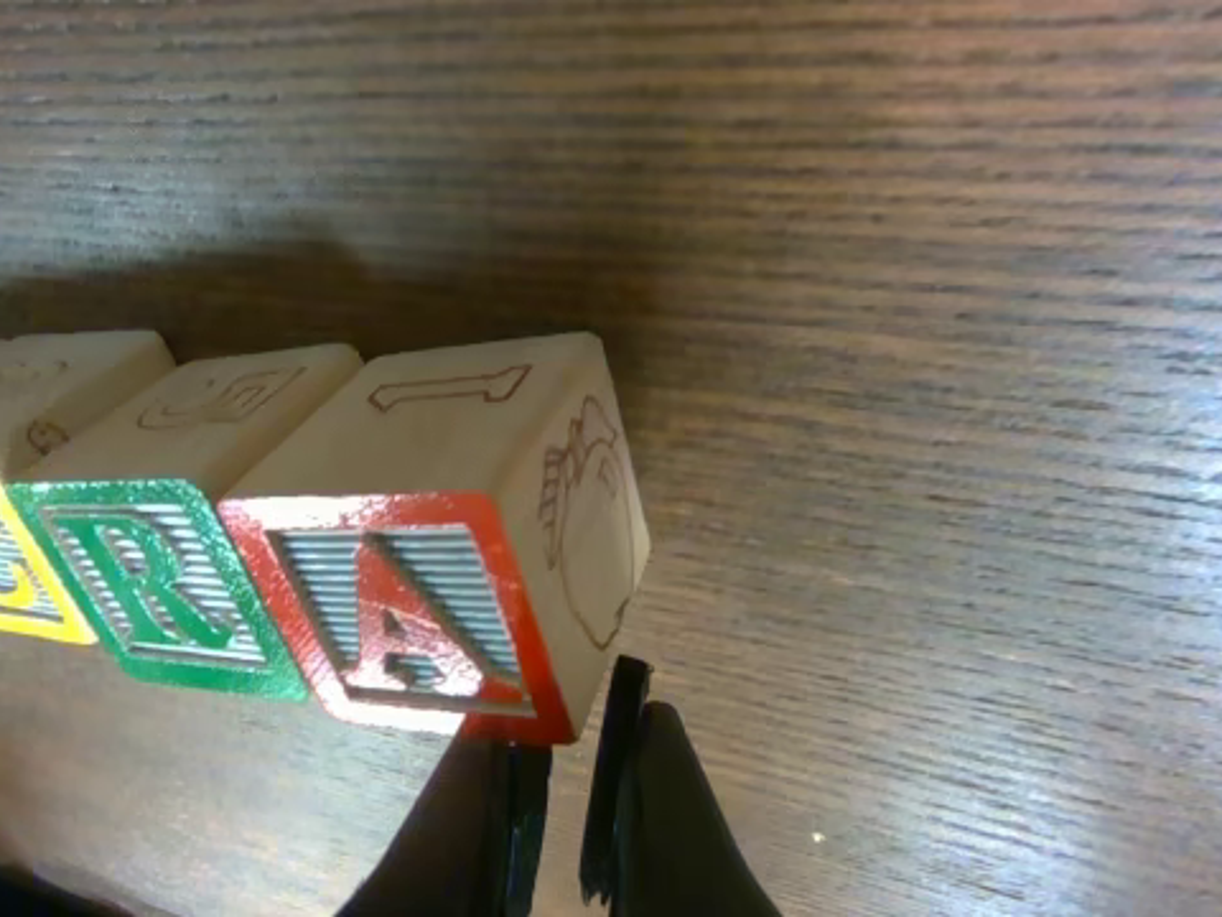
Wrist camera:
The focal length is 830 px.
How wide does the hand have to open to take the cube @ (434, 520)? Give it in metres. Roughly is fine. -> 0.04 m
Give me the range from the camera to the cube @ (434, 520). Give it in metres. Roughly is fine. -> 0.07 m
